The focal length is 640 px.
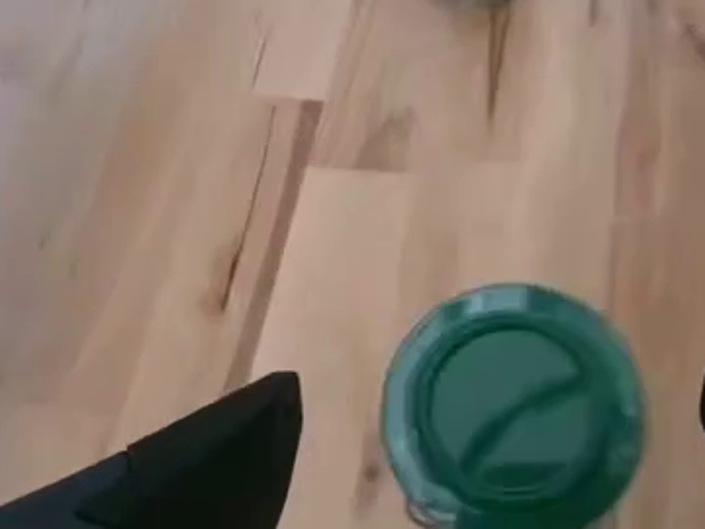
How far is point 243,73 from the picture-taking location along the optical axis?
28.6cm

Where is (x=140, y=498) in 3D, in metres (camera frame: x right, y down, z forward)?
(-0.021, 0.024, 0.067)

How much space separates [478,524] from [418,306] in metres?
0.133

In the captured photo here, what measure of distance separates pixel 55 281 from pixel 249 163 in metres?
0.088

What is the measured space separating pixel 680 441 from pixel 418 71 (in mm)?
175

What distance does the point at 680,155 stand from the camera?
0.729ft

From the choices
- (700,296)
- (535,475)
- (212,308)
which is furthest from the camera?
(212,308)

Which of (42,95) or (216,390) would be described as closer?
(216,390)

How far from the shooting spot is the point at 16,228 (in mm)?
282

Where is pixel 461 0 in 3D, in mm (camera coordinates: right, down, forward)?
(47, -113, 274)

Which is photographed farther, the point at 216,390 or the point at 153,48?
the point at 153,48

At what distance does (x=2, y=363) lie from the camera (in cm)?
25.8

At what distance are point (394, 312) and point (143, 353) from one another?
9.4cm

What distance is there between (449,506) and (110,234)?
21.1 centimetres

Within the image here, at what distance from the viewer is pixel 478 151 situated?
24.3 cm

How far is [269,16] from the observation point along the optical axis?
0.296 metres

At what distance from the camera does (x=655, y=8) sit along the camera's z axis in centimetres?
24.9

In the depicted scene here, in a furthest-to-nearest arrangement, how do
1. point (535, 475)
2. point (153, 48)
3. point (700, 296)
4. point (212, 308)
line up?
1. point (153, 48)
2. point (212, 308)
3. point (700, 296)
4. point (535, 475)

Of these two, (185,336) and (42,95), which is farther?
(42,95)

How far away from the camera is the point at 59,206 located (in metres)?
0.282

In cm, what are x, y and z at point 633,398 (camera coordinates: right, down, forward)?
(4.5, 2.2, 9.7)

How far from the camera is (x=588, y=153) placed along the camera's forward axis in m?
0.232

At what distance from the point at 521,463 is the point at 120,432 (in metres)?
0.177
